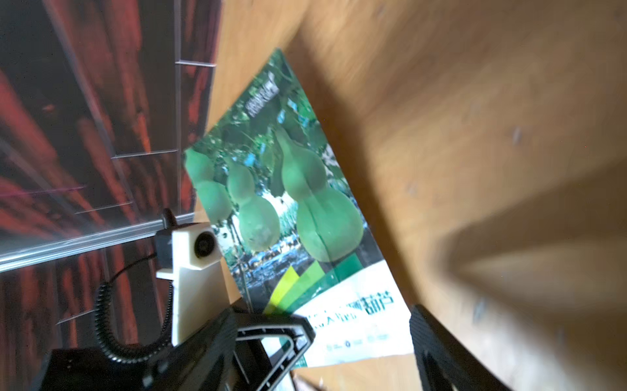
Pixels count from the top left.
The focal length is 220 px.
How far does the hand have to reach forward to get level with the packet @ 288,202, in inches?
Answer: 2.2 in
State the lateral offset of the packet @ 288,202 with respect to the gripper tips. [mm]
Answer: left 19 mm
